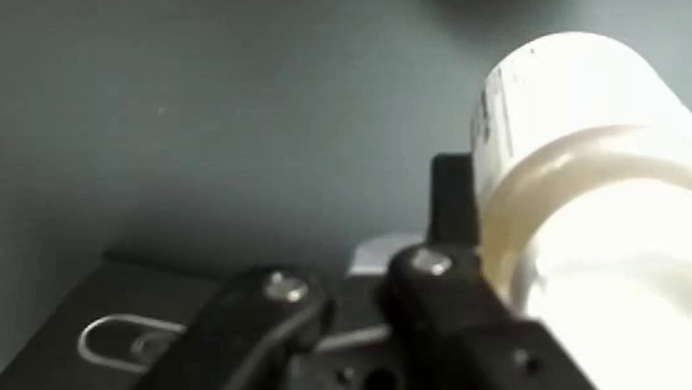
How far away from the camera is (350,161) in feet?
1.108

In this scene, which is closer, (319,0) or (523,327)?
(523,327)

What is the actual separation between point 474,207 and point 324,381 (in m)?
0.040

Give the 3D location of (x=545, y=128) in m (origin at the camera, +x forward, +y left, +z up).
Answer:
(0.163, -0.035, 0.012)

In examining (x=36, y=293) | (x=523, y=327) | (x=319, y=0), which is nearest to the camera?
(x=523, y=327)

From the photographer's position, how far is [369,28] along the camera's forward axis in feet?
1.038

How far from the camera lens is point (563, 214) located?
5.68 inches

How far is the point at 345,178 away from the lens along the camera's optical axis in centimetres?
34.1

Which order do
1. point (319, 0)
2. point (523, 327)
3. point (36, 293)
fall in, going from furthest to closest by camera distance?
point (36, 293), point (319, 0), point (523, 327)

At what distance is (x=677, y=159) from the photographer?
0.491 ft

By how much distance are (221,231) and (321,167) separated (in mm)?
46

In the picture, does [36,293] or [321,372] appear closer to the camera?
[321,372]

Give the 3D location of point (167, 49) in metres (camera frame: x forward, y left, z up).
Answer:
(0.328, 0.061, 0.050)

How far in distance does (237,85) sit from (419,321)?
0.752 ft

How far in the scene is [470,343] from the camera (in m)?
0.100

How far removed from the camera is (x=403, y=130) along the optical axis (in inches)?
13.02

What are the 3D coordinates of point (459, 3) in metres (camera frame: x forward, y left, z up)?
(0.309, -0.038, 0.064)

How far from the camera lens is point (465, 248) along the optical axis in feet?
0.427

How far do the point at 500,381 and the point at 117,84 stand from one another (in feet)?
0.874

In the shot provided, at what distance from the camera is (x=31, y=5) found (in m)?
0.328

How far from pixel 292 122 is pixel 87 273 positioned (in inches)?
3.98
